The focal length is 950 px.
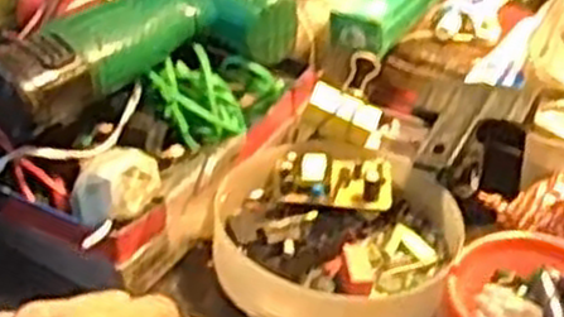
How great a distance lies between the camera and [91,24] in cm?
51.7

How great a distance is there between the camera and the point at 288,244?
0.50 meters

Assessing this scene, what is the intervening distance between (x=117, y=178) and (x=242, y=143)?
0.293 feet

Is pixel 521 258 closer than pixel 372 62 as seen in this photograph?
Yes

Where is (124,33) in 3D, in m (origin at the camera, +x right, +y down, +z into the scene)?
(-0.086, -0.068, 0.519)

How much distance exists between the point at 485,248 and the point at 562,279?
0.04 m

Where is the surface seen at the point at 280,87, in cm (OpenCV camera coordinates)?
(-0.1, -4.2, 57.1)

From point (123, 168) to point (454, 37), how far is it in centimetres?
23.0

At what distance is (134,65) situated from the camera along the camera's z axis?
1.700 ft

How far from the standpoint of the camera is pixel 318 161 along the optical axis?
0.54 m

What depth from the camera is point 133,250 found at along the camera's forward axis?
1.614ft

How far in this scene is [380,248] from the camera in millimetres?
530

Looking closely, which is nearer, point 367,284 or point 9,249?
point 367,284

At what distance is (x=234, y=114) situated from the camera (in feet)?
1.83

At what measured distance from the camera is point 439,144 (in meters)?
0.53

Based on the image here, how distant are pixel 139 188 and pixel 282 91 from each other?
0.404ft

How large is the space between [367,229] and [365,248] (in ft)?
0.10

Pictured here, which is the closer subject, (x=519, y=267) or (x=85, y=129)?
(x=519, y=267)

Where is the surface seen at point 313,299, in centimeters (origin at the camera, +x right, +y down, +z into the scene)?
(1.6, 7.1, 48.4)

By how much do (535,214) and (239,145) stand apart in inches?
6.52

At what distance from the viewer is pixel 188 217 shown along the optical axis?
1.663 ft
